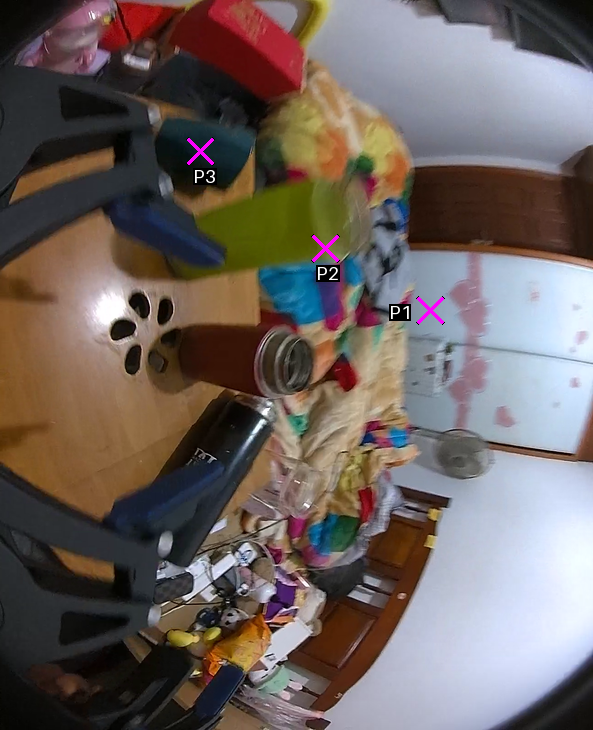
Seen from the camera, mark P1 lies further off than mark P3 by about 1.812 m.
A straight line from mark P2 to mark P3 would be 0.154 m long.
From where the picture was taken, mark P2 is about 0.167 m away.
